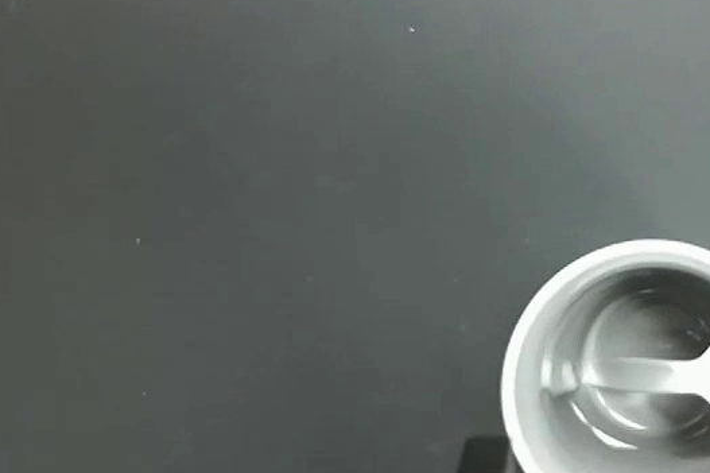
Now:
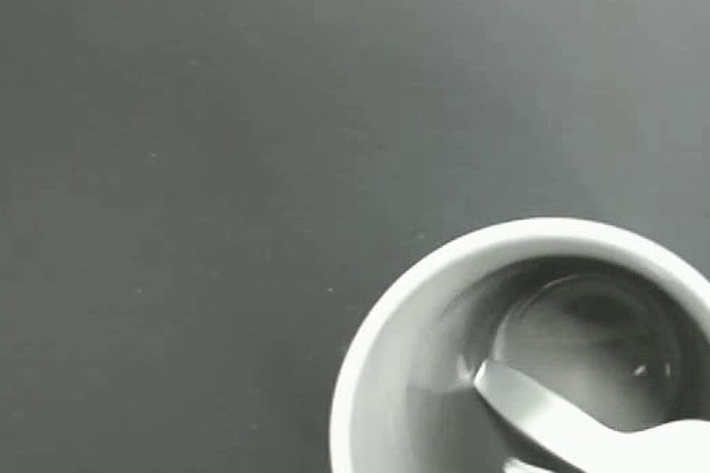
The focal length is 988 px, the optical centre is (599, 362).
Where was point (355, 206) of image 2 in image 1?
[470, 220]
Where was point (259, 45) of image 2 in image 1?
[400, 99]
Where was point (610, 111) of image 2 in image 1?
[666, 146]
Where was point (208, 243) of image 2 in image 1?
[357, 249]
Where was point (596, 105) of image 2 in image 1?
[654, 142]
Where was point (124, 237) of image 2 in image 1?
[294, 245]
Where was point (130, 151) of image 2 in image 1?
[300, 180]
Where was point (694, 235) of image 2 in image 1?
out of view
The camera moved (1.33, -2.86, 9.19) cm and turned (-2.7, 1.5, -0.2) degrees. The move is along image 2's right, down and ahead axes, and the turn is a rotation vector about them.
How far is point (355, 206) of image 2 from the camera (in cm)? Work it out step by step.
Match in image 1: (470, 220)
Lens distortion: small
Without the rotation = (470, 220) rotated by (2.7, -1.5, 0.2) degrees = (443, 171)
Shift in x = 443 - 355 = 88 px
Pixels from centre = 443 - 599 = -156 px
Depth = (focal length × move right - pixels from centre × move ahead) / shift = (988 × 1.33 - (-156) × 9.19) / 88 = (1314.04 - (-1433.64)) / 88 = 2747.68 / 88 = 31.2 cm
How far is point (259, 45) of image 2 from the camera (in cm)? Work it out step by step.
Match in image 1: (400, 99)
Lens distortion: small
Without the rotation = (400, 99) rotated by (2.7, -1.5, 0.2) degrees = (371, 46)
Shift in x = 371 - 259 = 112 px
Pixels from centre = 371 - 599 = -228 px
Depth = (focal length × move right - pixels from centre × move ahead) / shift = (988 × 1.33 - (-228) × 9.19) / 112 = (1314.04 - (-2095.32)) / 112 = 3409.36 / 112 = 30.4 cm
